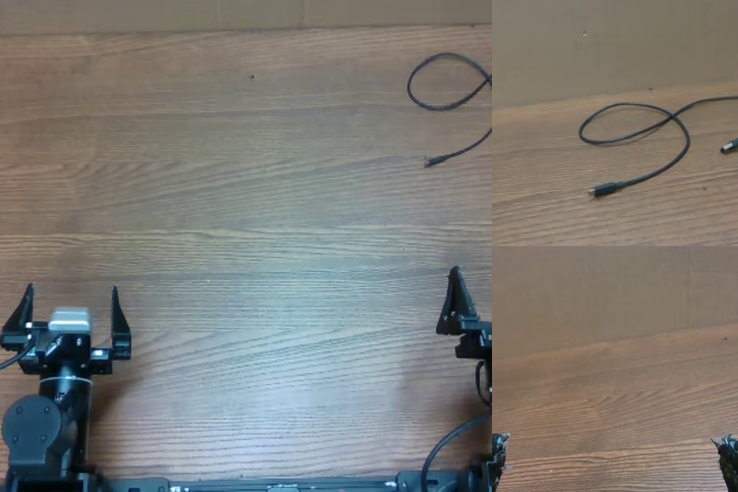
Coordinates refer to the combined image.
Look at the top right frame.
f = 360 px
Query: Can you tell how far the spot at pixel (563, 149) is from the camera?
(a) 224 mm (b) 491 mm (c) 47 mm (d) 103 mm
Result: (b)
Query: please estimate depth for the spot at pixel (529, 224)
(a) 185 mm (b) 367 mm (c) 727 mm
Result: (b)
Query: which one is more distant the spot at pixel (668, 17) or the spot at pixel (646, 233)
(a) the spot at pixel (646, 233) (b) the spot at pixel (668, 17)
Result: (b)
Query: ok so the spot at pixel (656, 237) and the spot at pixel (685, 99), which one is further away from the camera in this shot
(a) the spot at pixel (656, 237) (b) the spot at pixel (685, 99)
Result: (b)
